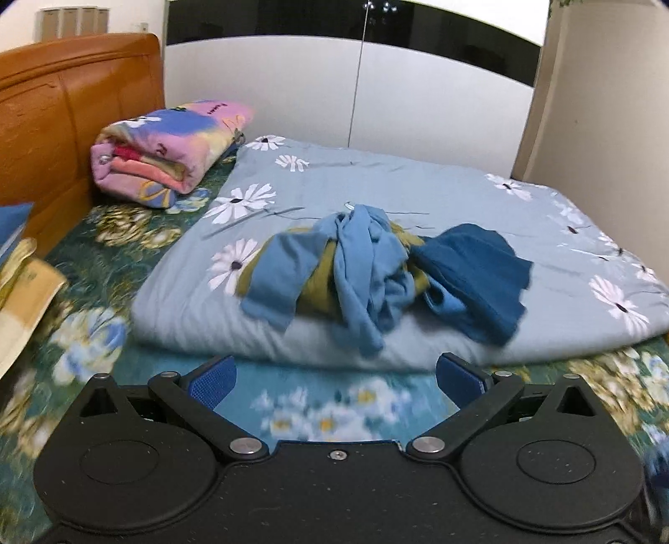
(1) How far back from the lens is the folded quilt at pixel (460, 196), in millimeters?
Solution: 1044
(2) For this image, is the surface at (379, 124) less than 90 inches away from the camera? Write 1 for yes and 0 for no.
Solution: 1
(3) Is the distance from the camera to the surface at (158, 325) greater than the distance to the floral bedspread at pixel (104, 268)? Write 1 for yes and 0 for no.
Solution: 0
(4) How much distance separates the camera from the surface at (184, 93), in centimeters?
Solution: 136.1
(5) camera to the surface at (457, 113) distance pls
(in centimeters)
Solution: 148.0
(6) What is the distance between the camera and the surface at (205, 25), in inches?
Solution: 44.3
